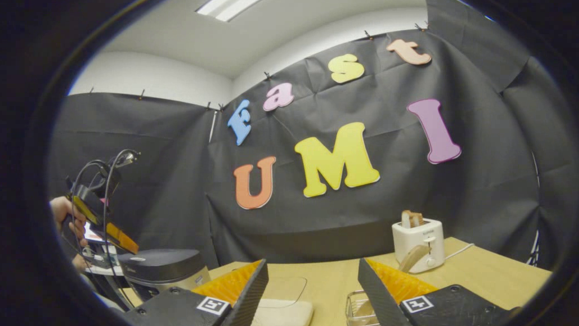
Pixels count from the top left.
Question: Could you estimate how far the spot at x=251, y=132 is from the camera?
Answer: Close to 47.6 inches.

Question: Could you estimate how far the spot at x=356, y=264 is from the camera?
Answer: Close to 22.7 inches.

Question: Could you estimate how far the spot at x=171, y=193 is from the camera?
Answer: Close to 40.3 inches.

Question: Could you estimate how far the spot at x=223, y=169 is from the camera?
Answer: Close to 48.2 inches.

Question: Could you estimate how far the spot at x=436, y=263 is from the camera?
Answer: Close to 12.2 inches.

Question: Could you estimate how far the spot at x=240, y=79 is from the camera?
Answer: Close to 97.2 inches.

